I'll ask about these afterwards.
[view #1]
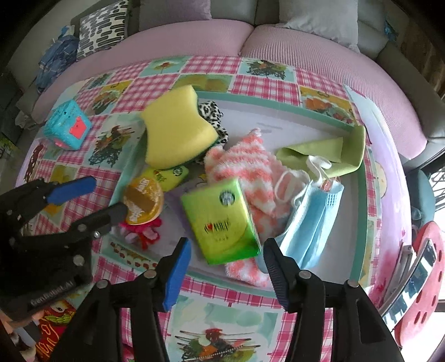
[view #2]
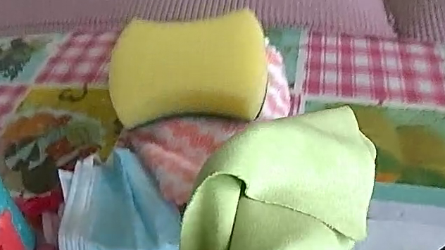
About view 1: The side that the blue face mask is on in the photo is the right.
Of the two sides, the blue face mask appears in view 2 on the left.
